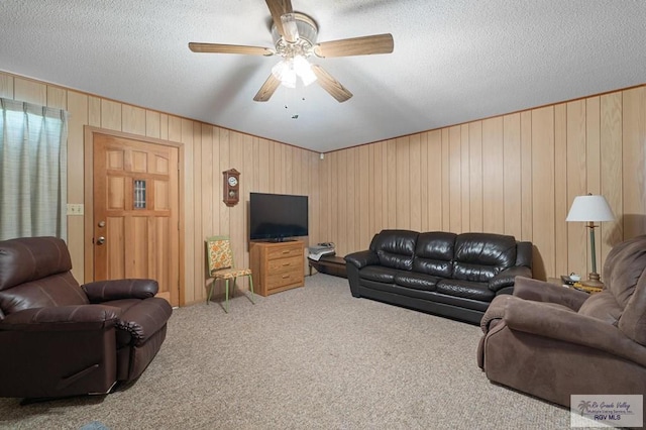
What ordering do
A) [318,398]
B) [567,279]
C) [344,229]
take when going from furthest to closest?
[344,229] > [567,279] > [318,398]

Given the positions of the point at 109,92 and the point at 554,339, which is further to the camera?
the point at 109,92

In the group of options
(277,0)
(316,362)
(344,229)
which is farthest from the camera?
(344,229)

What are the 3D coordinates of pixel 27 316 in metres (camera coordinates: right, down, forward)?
(-1.79, 0.62, 1.59)

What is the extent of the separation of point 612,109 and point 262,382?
4.34m

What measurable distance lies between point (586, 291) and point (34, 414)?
418 cm

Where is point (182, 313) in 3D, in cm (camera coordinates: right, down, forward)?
(-174, 122, 324)

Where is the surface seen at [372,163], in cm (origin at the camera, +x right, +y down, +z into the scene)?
(92, -96, 480)

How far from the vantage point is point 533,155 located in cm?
329

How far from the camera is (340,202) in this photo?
17.3 ft

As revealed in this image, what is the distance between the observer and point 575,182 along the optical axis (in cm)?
303

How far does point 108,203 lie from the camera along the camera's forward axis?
2.97 meters

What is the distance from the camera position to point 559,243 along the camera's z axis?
312cm

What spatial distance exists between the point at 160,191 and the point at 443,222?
403 centimetres

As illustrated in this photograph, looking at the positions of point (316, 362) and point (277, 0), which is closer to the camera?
point (277, 0)

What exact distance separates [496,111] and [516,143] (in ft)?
1.63

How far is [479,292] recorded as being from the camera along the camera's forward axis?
9.23 ft

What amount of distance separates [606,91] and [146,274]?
5.61m

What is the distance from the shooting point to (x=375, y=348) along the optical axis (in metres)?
2.35

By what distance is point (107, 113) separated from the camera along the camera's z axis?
2.94 metres

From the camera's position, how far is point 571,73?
7.93 feet

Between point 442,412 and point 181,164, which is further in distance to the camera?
point 181,164

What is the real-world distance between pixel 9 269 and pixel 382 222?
432 centimetres
